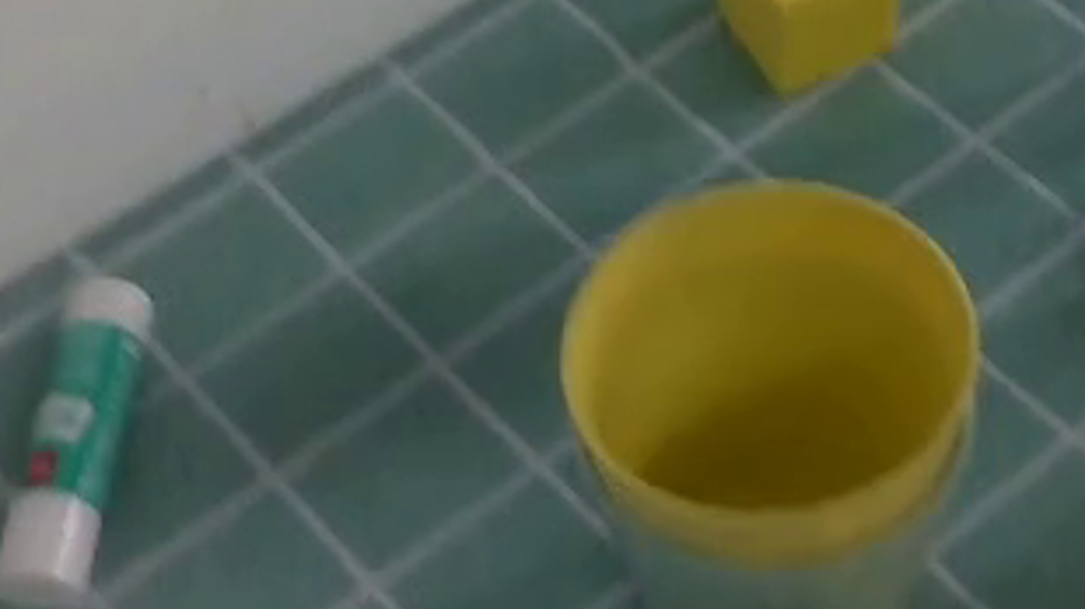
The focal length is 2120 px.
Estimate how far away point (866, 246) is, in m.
0.41
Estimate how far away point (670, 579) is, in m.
0.41
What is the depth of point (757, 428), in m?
0.46
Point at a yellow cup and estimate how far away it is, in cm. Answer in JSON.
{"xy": [768, 344], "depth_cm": 43.9}
